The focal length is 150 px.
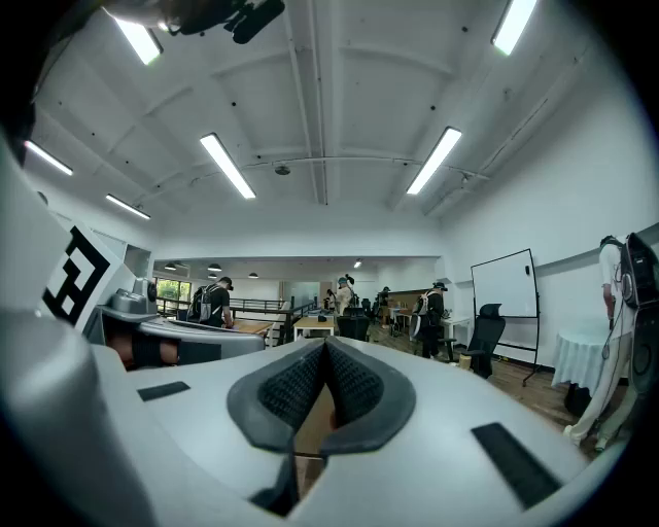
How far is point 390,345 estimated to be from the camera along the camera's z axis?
3373mm

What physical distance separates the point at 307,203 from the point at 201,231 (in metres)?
2.737

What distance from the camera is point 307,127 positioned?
1617 millimetres

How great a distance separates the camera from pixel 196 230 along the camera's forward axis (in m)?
3.163

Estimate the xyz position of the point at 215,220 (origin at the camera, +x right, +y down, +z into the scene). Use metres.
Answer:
(-2.729, -0.935, 3.210)

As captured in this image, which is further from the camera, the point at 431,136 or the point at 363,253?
the point at 363,253

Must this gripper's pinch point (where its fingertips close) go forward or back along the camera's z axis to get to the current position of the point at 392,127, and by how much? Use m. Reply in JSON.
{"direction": "forward", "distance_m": 1.478}

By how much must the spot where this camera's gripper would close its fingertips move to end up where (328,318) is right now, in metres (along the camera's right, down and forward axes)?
(0.030, 1.338, 3.357)

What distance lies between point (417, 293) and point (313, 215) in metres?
3.858

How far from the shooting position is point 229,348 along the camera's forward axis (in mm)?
95

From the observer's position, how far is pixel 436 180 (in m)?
2.351

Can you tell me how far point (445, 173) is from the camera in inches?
83.44

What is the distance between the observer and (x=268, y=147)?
6.561ft

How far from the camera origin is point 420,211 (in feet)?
10.864

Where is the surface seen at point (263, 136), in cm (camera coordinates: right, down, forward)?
(-94.1, -178.4, 178.8)

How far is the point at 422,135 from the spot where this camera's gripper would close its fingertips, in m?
2.680

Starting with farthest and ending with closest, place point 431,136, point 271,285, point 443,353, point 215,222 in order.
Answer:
point 271,285 > point 215,222 > point 443,353 > point 431,136

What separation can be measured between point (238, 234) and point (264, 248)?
743mm

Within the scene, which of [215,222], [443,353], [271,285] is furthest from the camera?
[271,285]

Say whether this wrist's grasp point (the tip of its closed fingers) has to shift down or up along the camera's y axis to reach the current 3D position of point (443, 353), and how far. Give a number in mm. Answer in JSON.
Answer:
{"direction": "down", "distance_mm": 1841}

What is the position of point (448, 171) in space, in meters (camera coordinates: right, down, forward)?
(2.086, -1.524, 2.052)

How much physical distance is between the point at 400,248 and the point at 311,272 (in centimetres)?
297.0

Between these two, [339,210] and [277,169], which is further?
[339,210]

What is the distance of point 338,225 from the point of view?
3244 millimetres

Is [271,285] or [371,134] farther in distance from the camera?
[271,285]

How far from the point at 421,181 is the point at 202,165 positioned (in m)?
3.695

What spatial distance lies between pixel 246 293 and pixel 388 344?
4.697 metres
